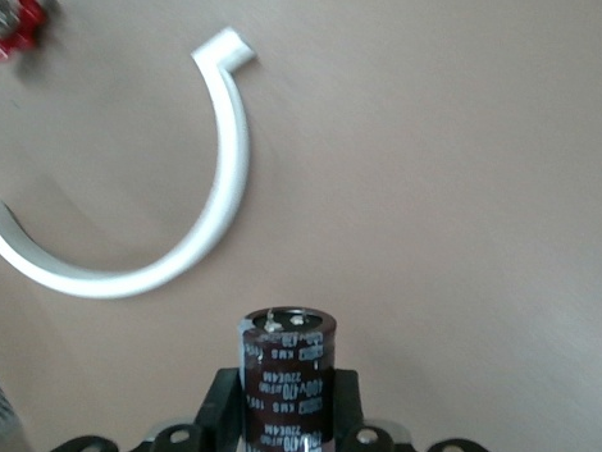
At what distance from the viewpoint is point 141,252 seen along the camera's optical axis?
0.296 m

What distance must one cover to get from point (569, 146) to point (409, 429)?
0.182 metres

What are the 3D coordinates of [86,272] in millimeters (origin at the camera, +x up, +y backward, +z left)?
(-28, -299, 128)

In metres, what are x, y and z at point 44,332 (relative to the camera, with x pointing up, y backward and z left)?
(-0.066, -0.309, 0.158)

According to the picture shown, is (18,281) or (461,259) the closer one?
(461,259)

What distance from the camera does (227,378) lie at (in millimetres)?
153

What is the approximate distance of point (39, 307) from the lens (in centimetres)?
30.7

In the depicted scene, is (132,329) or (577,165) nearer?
(577,165)

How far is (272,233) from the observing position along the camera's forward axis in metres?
0.284

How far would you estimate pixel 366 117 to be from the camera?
27.2cm

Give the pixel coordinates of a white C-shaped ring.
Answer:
(159, 263)

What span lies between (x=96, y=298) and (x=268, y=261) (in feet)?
0.354

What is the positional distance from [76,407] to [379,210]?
22.3 centimetres

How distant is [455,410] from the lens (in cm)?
28.1

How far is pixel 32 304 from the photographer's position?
308mm

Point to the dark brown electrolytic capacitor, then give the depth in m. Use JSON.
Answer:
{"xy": [287, 389], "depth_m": 0.144}

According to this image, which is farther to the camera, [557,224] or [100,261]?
[100,261]

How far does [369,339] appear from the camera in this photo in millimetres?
283

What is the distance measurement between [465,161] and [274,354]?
17.2cm
